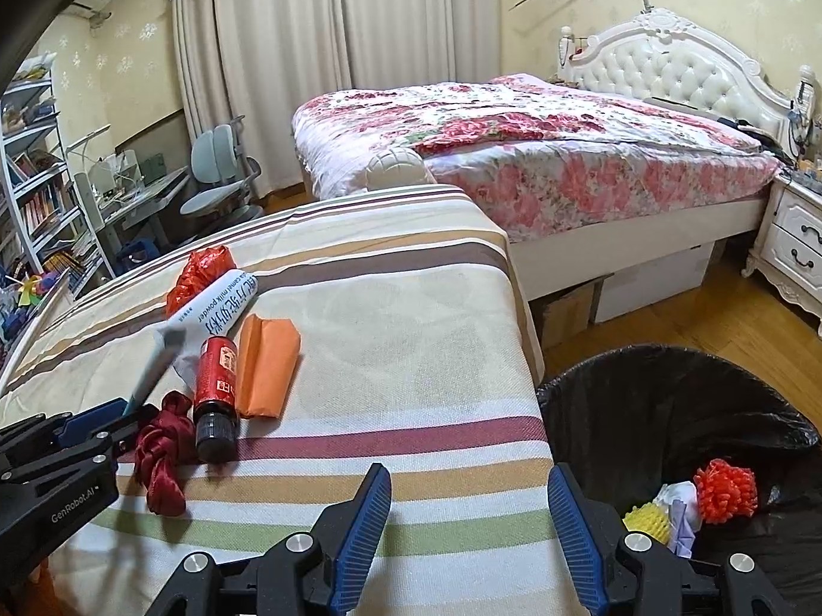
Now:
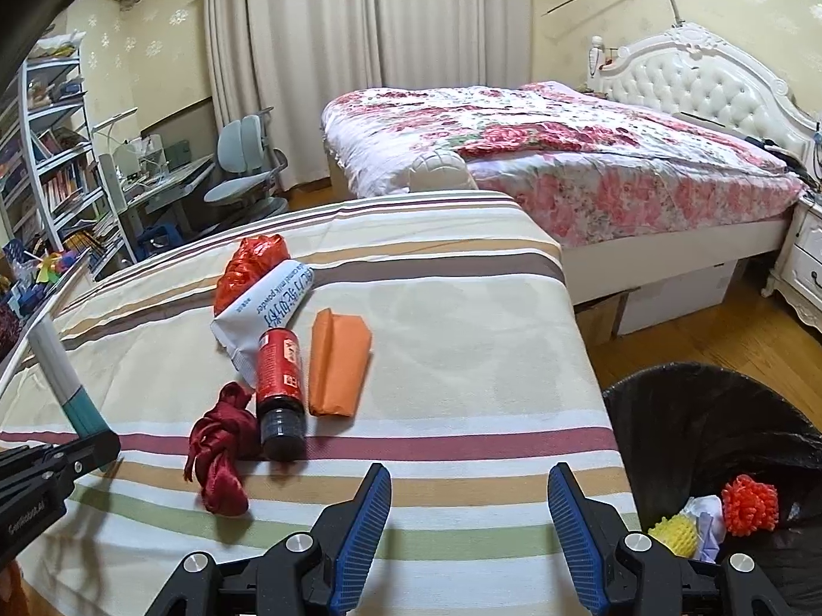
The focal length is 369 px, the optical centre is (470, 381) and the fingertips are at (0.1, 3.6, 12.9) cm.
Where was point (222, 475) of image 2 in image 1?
[161, 478]
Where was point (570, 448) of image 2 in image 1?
[487, 440]
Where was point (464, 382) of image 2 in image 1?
[387, 378]
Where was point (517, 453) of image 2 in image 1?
[432, 447]
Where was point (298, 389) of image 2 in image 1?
[231, 394]
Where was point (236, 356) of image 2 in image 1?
[178, 364]
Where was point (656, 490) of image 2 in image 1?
[619, 478]
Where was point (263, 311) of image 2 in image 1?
[205, 319]
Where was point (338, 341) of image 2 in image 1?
[266, 344]
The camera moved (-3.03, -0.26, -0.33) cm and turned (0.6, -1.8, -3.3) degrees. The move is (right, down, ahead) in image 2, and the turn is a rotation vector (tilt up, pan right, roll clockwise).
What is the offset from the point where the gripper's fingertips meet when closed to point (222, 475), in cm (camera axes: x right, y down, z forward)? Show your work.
In image 1: (161, 478)
Lens distortion: too large to triangulate
Depth ~ 11.4 cm
Right of the camera ~ -9.4 cm
Down from the camera ~ 3.6 cm
Offset = (right, down, depth) - fingertips = (-9.4, 3.6, 11.4) - (0.1, 3.6, 12.9) = (-9.5, 0.0, -1.5) cm
If I closed now, would that point be between the fingertips? no
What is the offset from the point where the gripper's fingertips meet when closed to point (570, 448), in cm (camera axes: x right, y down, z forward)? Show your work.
In image 1: (487, 440)
Lens distortion: small
With the camera's turn undone = (487, 440) rotated by (-0.6, 1.8, 3.3) degrees = (495, 445)
Disparity in x = 495 - 570 = -75 px
Pixels from centre = 495 - 470 = 25 px
Depth = (focal length * move right - pixels from centre * move ahead) / disparity = (369 * (-3.03) - 25 * (-0.33)) / (-75) = (-1118.07 - (-8.25)) / (-75) = -1109.82 / (-75) = 14.8 cm
Right of the camera ~ 4.2 cm
Down from the camera ~ 2.8 cm
Offset = (right, down, depth) - fingertips = (4.2, 2.8, 14.8) - (0.1, 3.6, 12.9) = (4.1, -0.8, 1.9) cm
If I closed now, would that point be between the fingertips? no
